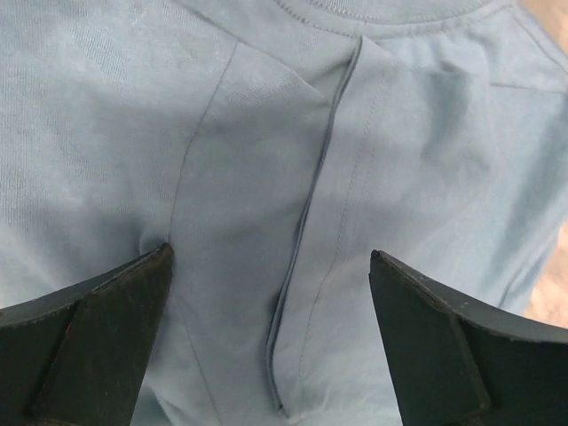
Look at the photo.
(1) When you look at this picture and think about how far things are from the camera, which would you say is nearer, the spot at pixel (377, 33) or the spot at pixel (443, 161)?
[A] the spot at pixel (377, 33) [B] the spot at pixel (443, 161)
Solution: A
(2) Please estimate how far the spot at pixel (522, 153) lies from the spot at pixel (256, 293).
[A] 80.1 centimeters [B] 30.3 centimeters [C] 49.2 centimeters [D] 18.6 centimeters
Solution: D
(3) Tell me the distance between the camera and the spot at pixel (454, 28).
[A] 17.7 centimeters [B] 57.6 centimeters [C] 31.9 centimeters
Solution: A
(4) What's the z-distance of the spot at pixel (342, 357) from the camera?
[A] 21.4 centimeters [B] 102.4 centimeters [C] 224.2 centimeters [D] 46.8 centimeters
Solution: A
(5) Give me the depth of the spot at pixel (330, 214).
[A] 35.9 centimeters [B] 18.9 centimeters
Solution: B
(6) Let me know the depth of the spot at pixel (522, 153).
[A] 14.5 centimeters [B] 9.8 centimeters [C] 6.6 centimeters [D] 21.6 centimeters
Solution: D
